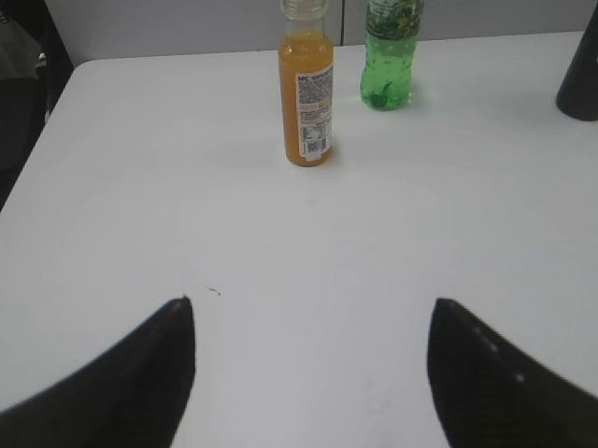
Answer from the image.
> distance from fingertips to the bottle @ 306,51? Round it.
Estimated at 34 cm.
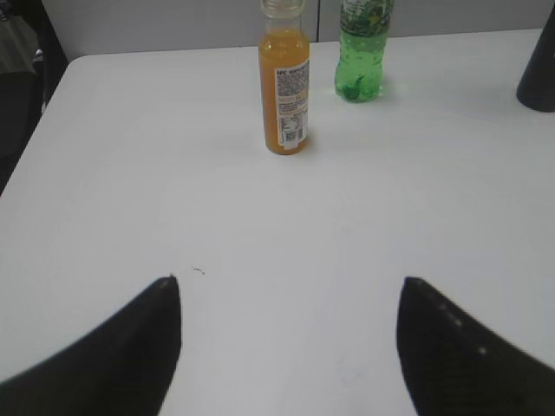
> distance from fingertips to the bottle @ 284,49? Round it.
Estimated at 34 cm.
